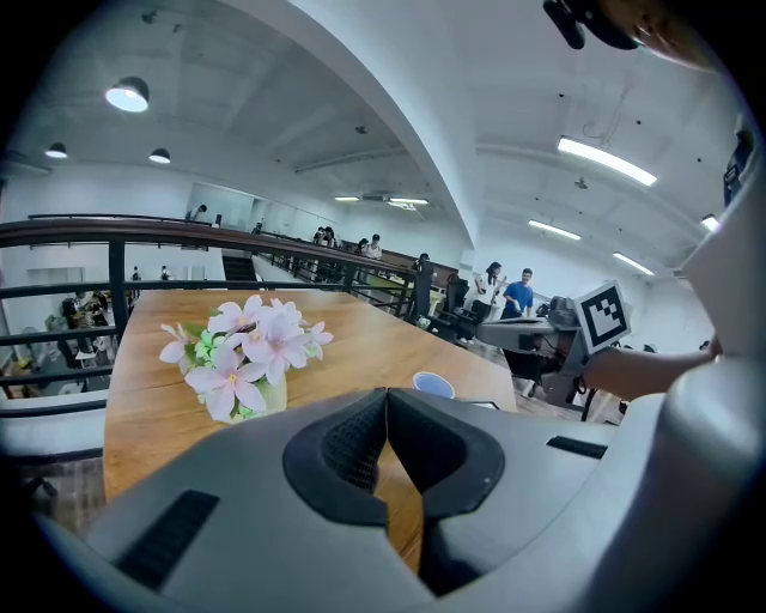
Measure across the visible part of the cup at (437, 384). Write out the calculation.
Actual size: about 7.7 cm
Endpoints: (413, 378), (454, 389)
Apparent size = sqrt((454 - 413)^2 + (389 - 378)^2) = 42 px
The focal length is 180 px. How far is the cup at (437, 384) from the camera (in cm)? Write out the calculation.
Depth = focal length * actual size / apparent size = 180 * 7.7 / 42 = 33.0 cm
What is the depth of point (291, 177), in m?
4.723
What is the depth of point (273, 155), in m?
3.812
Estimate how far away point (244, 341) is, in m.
0.143
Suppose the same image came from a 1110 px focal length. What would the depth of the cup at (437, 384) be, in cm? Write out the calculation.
Depth = focal length * actual size / apparent size = 1110 * 7.7 / 42 = 203.5 cm
